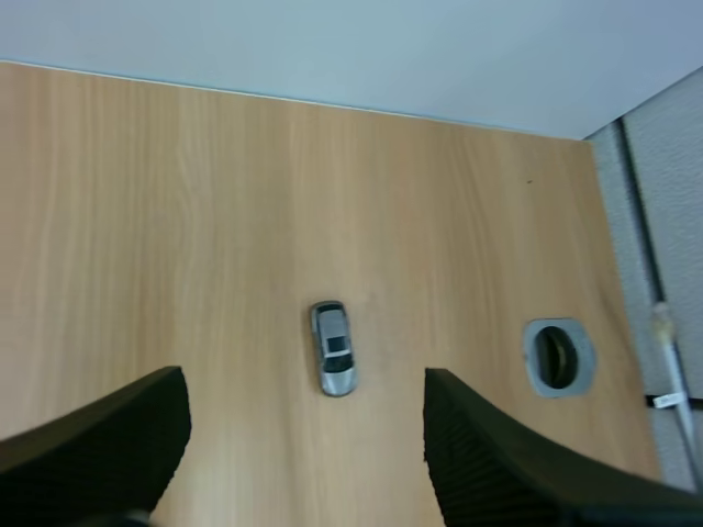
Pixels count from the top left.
what depth is the small silver car at (x=332, y=349) at Answer: 29.6 cm.
Of the spot at (x=59, y=437) and the spot at (x=320, y=415), which is a longer way from the camera? Answer: The spot at (x=320, y=415).
Is the camera more than 40 cm away from the spot at (x=198, y=485)? Answer: No.
Between the spot at (x=181, y=273) and the spot at (x=556, y=368), what's closest to the camera? Answer: The spot at (x=181, y=273).
Depth to the spot at (x=601, y=332), please. Answer: 40.7 cm.
